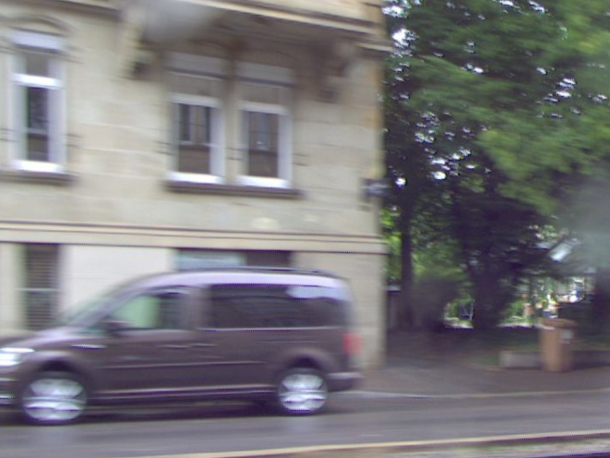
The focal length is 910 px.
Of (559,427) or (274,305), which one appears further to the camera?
(274,305)

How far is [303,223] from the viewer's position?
55.6ft

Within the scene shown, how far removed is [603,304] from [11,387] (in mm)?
16707

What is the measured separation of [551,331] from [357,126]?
224 inches

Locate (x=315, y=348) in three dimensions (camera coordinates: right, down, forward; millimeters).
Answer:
(146, 1497, 11853)

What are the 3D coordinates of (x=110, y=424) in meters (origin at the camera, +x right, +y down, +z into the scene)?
(-2.12, 2.08, 10.27)

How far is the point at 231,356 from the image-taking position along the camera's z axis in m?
11.4

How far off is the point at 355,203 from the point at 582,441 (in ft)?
30.5

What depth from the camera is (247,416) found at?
10832 millimetres

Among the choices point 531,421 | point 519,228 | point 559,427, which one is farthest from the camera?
point 519,228

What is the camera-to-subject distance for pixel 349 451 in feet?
25.2

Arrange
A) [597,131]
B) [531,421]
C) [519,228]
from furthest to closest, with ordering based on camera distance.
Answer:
[519,228] → [597,131] → [531,421]

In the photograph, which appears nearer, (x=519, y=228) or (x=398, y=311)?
(x=519, y=228)

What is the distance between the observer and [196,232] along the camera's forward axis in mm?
16083

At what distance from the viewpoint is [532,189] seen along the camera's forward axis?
49.1 feet

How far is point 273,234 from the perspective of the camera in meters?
16.7

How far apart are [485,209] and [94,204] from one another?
36.4 feet

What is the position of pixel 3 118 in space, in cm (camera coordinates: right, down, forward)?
(-459, -159, 1513)

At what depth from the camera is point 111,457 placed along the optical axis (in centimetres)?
700

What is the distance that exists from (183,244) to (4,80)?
11.9ft

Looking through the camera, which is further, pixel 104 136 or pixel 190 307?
pixel 104 136

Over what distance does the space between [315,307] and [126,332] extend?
2448 millimetres

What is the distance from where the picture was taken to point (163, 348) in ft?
36.5
